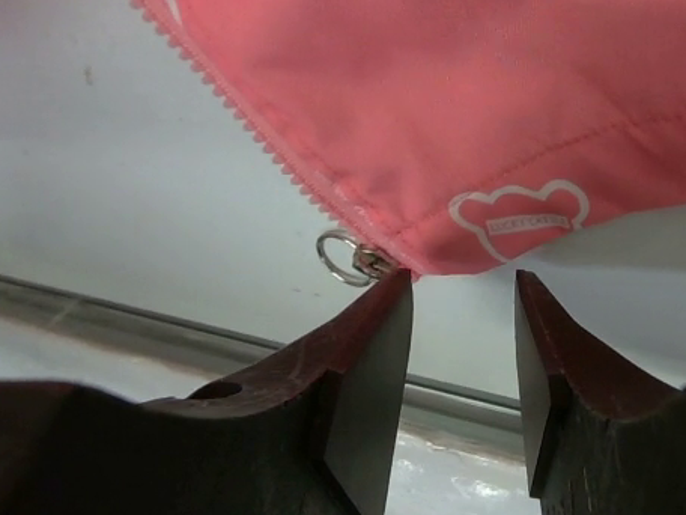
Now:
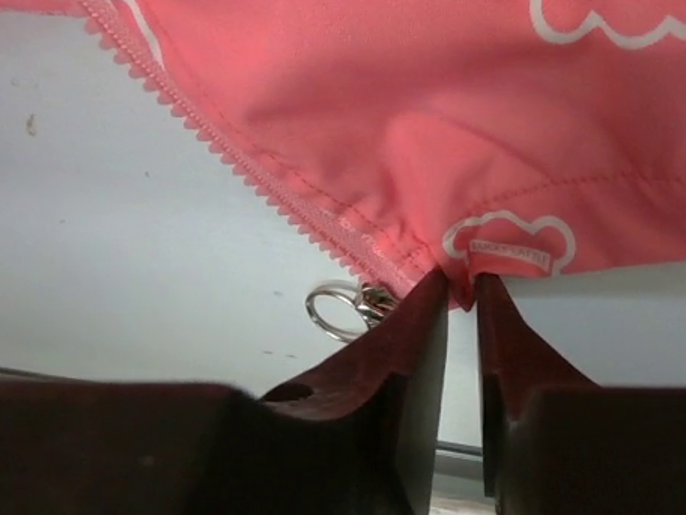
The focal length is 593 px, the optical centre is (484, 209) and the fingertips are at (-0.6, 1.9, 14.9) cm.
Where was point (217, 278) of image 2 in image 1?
[247, 219]
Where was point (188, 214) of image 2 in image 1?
[218, 162]
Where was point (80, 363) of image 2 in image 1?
[146, 293]
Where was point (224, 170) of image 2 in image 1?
[237, 125]
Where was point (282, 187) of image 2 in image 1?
[285, 145]
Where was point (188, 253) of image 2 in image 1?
[222, 196]
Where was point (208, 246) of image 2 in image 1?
[237, 189]
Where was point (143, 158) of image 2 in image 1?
[176, 109]
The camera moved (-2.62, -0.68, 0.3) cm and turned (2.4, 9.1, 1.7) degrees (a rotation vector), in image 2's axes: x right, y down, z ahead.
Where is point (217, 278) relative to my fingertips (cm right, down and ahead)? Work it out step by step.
In image 1: (247, 219)
Lens distortion: small
Without the rotation = (247, 219) rotated by (-2.4, -9.1, -1.7) degrees = (130, 255)
Parallax in x = 130 - 217 = -87 px
Pixels from centre = 130 - 484 = -354 px
Depth = (focal length * move right - pixels from centre * move ahead) / parallax = (593 * (-2.62) - (-354) * 0.3) / (-87) = (-1553.66 - (-106.2)) / (-87) = -1447.46 / (-87) = 16.6 cm
Right of the camera = (x - centre x) * depth / focal length = (217 - 484) * 16.6 / 593 = -7.5 cm
Down from the camera = (y - centre y) * depth / focal length = (278 - 209) * 16.6 / 593 = 1.9 cm
Offset = (right, down, depth) - fingertips = (-7.5, 1.9, 16.6) - (-0.6, 1.9, 14.9) = (-6.9, 0.0, 1.7) cm
Would the fingertips close on that exact spot? no
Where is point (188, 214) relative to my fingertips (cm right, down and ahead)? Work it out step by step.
In image 1: (218, 162)
Lens distortion: small
Without the rotation = (218, 162) rotated by (-2.4, -9.1, -1.7) degrees = (95, 194)
Parallax in x = 95 - 188 = -93 px
Pixels from centre = 95 - 484 = -389 px
Depth = (focal length * move right - pixels from centre * move ahead) / parallax = (593 * (-2.62) - (-389) * 0.3) / (-93) = (-1553.66 - (-116.7)) / (-93) = -1436.96 / (-93) = 15.5 cm
Right of the camera = (x - centre x) * depth / focal length = (188 - 484) * 15.5 / 593 = -7.7 cm
Down from the camera = (y - centre y) * depth / focal length = (214 - 209) * 15.5 / 593 = 0.1 cm
Offset = (right, down, depth) - fingertips = (-7.7, 0.1, 15.5) - (-0.6, 1.9, 14.9) = (-7.1, -1.8, 0.6) cm
Would the fingertips close on that exact spot? no
